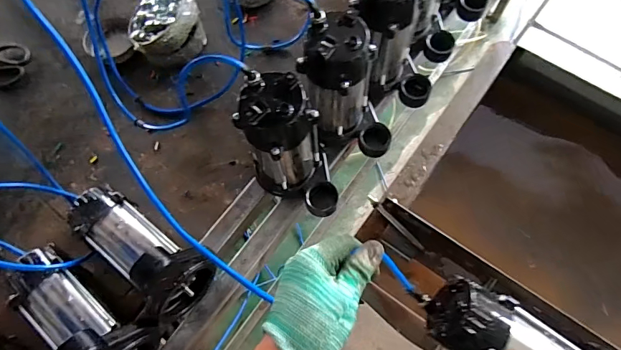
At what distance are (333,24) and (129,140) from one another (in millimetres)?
454

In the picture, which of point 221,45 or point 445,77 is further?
point 445,77

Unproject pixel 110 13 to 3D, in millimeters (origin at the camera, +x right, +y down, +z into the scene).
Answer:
(-439, -352, 893)

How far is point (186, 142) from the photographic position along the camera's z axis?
2.512 ft

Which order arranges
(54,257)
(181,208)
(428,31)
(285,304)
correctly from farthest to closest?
1. (428,31)
2. (181,208)
3. (54,257)
4. (285,304)

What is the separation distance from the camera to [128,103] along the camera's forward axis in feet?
2.493

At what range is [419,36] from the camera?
31.26 inches

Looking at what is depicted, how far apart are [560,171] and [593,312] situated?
0.950 ft

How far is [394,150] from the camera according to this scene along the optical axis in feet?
5.043

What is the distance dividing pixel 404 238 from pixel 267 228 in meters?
0.225

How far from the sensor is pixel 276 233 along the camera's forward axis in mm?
686

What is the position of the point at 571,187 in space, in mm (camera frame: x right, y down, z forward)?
(558, 27, 873)

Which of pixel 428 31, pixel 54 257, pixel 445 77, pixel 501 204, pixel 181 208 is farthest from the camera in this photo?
pixel 445 77

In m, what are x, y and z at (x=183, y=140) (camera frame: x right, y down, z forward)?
(-0.238, -0.064, 0.768)

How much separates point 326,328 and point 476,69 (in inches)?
25.60

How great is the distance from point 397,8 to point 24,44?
0.793 metres

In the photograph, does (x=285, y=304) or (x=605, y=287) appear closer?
(x=285, y=304)

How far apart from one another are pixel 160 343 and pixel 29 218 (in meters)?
0.334

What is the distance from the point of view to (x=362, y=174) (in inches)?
52.76

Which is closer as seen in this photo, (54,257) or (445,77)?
(54,257)

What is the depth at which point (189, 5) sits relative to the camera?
765 millimetres

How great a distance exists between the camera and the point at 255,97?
1.693 ft

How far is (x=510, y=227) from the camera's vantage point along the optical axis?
2.729ft
